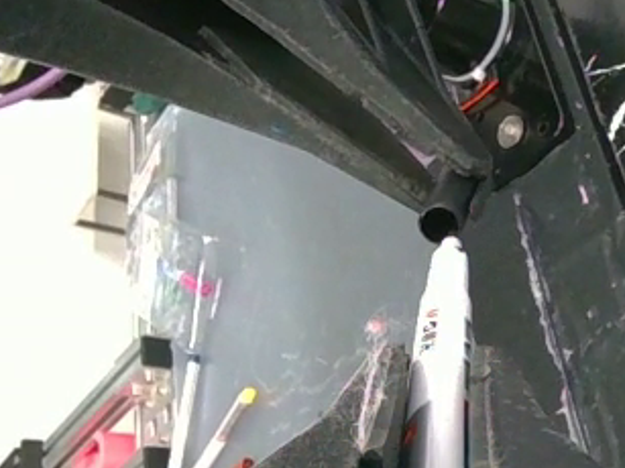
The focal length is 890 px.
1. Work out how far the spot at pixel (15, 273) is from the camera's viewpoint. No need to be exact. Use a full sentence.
The spot at pixel (15, 273) lies at roughly 2.45 m from the camera.
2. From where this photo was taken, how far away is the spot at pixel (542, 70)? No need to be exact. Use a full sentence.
The scene depth at the spot at pixel (542, 70) is 0.49 m.
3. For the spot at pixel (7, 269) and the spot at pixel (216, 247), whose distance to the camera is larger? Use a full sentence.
For the spot at pixel (7, 269) versus the spot at pixel (216, 247), the deeper object is the spot at pixel (7, 269).
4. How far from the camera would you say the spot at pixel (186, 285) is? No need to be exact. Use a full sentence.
The spot at pixel (186, 285) appears at a camera distance of 0.82 m.
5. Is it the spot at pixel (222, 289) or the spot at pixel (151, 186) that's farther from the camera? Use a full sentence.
Given the spot at pixel (222, 289) and the spot at pixel (151, 186), the farther one from the lens is the spot at pixel (151, 186).
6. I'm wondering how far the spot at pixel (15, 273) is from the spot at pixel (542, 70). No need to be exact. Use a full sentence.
The spot at pixel (542, 70) and the spot at pixel (15, 273) are 2.16 m apart.
